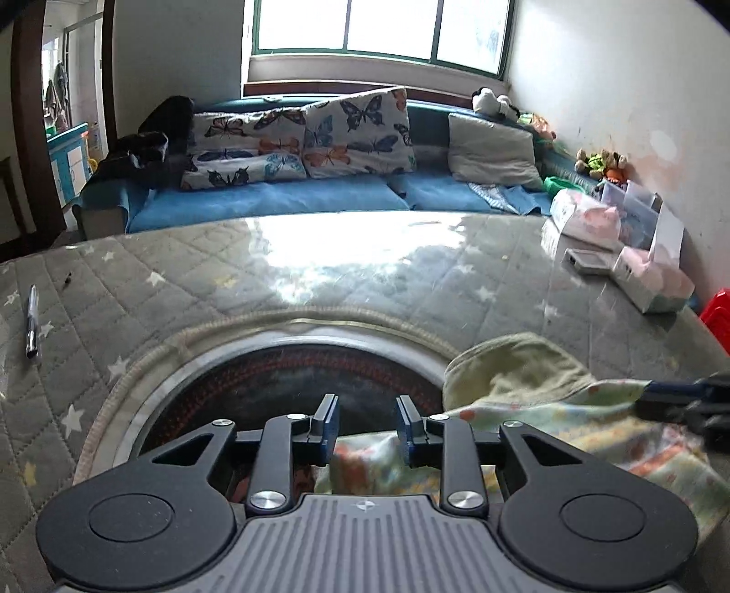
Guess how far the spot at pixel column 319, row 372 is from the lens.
24.2 cm
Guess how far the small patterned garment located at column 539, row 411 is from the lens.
19.8 cm
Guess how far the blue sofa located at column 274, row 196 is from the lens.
126.0 cm
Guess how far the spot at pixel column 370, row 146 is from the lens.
159.1 cm
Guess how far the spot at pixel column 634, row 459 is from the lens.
17.0 cm
